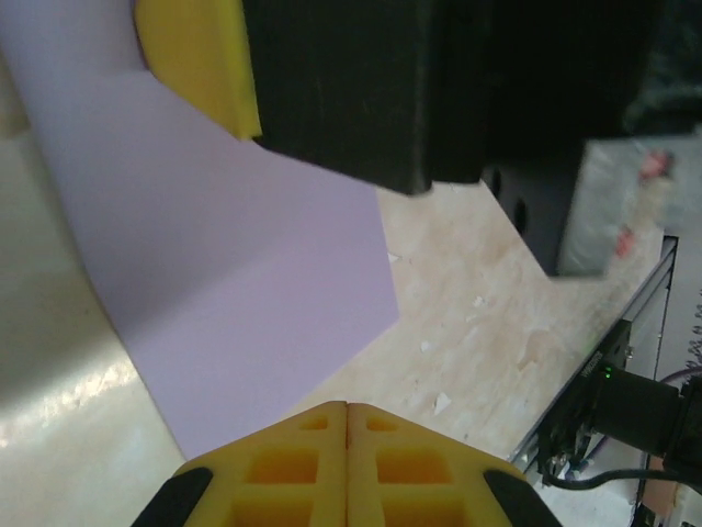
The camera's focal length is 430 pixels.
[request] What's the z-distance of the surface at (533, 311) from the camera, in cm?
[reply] 28.8cm.
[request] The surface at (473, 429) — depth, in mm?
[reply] 261mm.
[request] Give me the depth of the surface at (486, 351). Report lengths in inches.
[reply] 9.9in.
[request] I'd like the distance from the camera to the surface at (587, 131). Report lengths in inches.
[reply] 2.4in.
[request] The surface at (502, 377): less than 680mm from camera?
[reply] Yes.
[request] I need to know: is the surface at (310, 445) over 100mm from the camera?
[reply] No.
